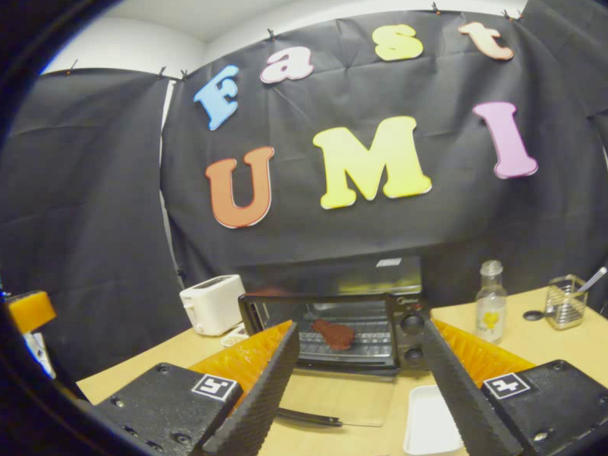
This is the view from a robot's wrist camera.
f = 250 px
Depth-wise, the surface at column 308, row 267 exceeds the surface at column 317, row 323 by 10.1 inches.
Looking through the camera, the surface at column 225, row 328 is about 25.8 inches away.
Comparing the surface at column 384, row 385 with the surface at column 343, row 130, the nearer to the camera is the surface at column 384, row 385.
From the viewpoint of this photo, the surface at column 496, row 294 is 12.6 inches away.
From the lens, the surface at column 280, row 294 is about 16.8 inches away.
